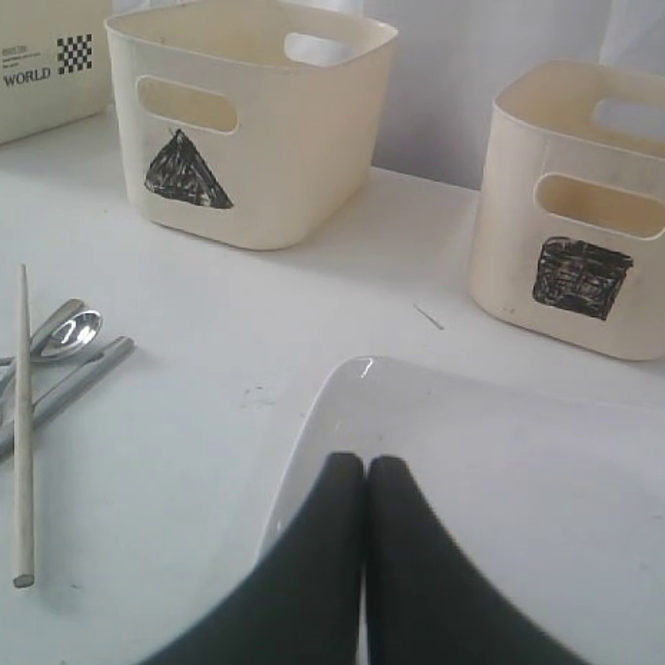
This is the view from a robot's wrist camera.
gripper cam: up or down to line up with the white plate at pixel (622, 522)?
down
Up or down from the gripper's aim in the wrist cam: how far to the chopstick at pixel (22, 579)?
down by 13.3 cm
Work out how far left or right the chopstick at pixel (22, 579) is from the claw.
left by 13.9 cm
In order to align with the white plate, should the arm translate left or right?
right
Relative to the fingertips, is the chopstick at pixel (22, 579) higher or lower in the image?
lower
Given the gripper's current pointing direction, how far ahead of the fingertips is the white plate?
19.6 cm
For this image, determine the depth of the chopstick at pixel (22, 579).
29.2 cm
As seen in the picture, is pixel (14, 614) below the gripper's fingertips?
yes
